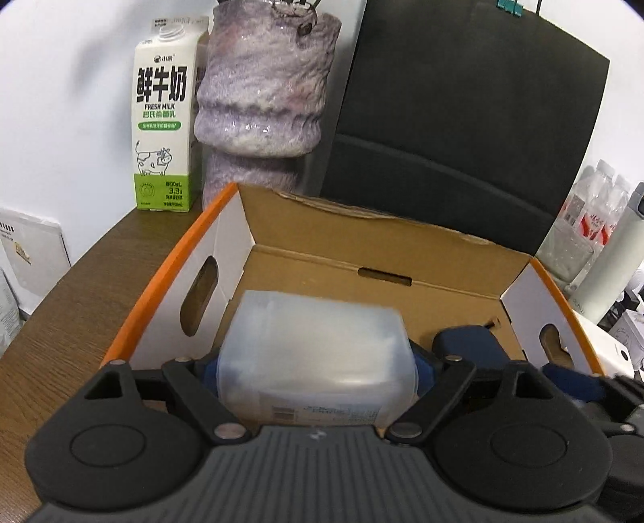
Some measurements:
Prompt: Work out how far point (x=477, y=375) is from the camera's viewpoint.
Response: roughly 0.085 m

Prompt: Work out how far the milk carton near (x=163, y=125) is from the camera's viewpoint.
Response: roughly 0.264 m

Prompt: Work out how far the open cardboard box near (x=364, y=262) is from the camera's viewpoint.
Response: roughly 0.303 m

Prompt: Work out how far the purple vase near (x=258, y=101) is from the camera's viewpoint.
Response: roughly 0.220 m

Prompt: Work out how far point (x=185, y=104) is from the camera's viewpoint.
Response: roughly 0.255 m

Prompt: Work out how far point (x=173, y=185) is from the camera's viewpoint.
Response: roughly 0.311 m

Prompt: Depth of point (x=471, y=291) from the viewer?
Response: roughly 0.315 m

